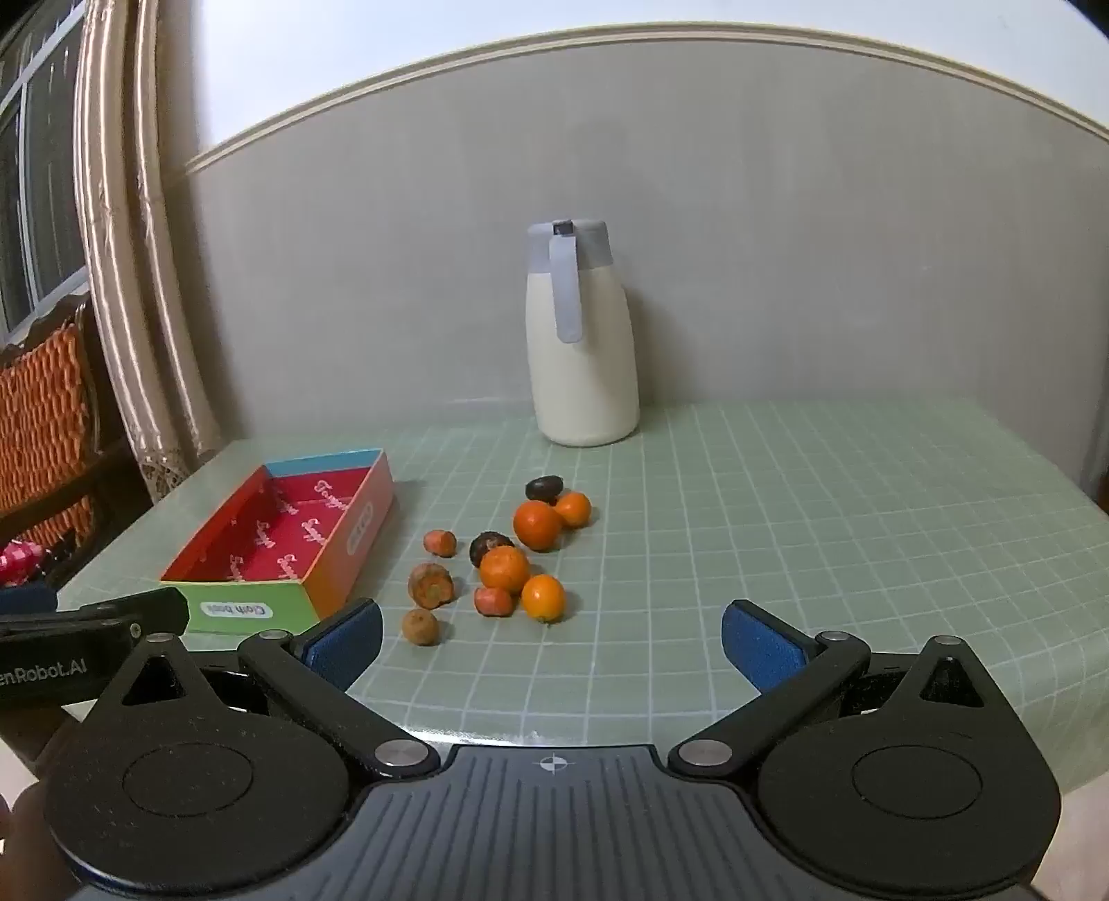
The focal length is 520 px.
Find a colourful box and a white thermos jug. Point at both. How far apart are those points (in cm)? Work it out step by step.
Colourful box: pixel (278, 558), depth ~ 46.7 cm
White thermos jug: pixel (579, 324), depth ~ 50.4 cm
Gap across the image ~ 38.1 cm
Depth gap = 50.4 - 46.7 = 3.7 cm
Straight-line distance = sqrt(gap across the image**2 + depth gap**2) = sqrt(38.1**2 + 3.7**2) = 38.3 cm
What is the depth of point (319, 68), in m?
0.568
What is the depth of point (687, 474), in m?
0.529
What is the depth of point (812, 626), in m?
0.318
